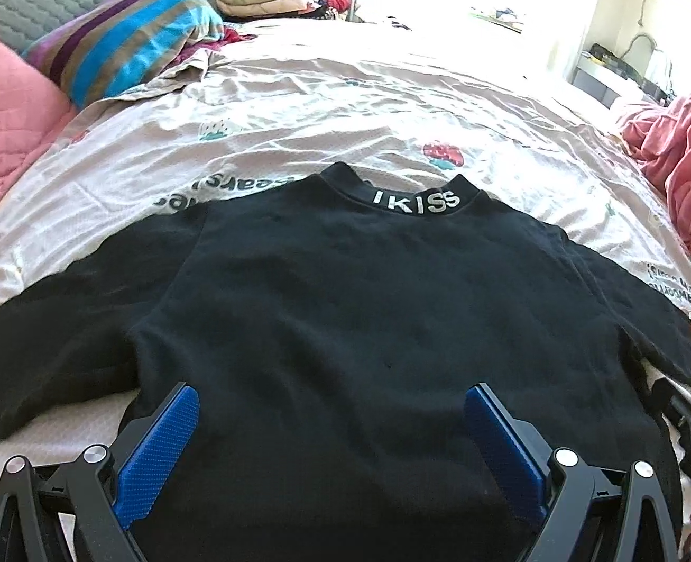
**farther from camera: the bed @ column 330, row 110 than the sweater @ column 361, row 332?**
yes

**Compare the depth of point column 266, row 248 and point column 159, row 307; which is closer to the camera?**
point column 159, row 307

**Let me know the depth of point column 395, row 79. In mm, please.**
549 mm

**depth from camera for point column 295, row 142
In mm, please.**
340 mm

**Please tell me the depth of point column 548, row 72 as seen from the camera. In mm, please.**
1969 mm

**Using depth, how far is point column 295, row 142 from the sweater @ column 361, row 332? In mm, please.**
241 mm

